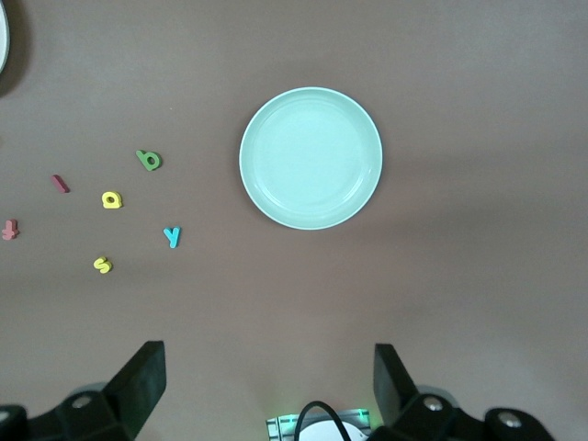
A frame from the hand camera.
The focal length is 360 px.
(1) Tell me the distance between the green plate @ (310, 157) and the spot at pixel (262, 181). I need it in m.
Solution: Roughly 0.078 metres.
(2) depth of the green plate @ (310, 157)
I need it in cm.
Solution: That's 51.4 centimetres.
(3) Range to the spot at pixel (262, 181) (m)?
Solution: Looks like 0.518 metres.
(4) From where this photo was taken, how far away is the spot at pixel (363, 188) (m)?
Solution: 0.520 metres from the camera.
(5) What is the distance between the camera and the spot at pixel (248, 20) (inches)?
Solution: Approximately 18.0 inches.
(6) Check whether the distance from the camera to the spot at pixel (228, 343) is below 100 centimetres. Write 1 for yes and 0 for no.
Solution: 1
